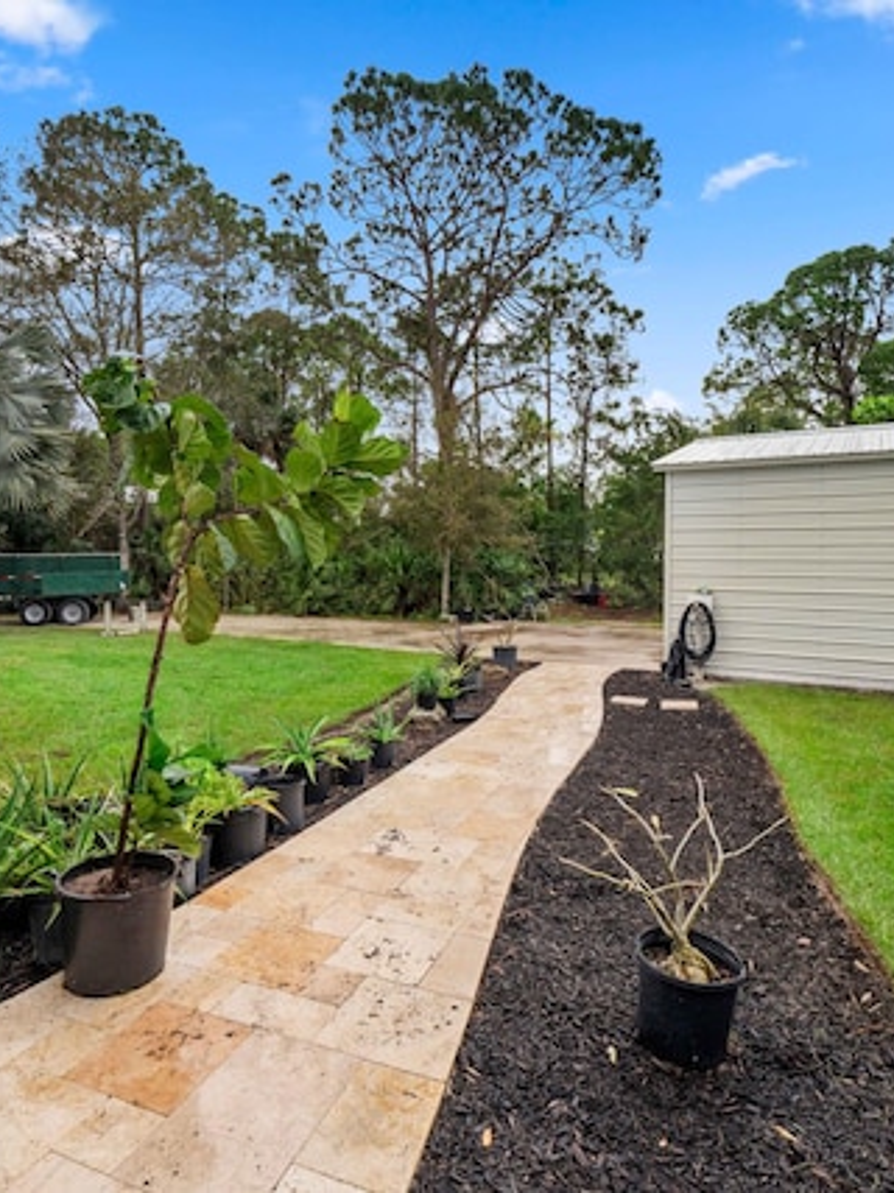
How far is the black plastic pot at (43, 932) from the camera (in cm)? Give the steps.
Edge pixels: (44, 895), (48, 968)
Physical size ≈ 23.5 cm
Size in pixels = √((48 - 44)² + (968 - 895)²) = 73 px
Focal length ≈ 720 px
Distance from the camera = focal length × physical size / size in pixels = 720 × 23.5 / 73 = 231.8 cm
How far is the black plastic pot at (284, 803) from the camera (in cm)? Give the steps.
Edge pixels: (286, 773), (286, 834)
Physical size ≈ 30.5 cm
Size in pixels = 834 - 773 = 61 px
Distance from the camera = focal length × physical size / size in pixels = 720 × 30.5 / 61 = 360.0 cm
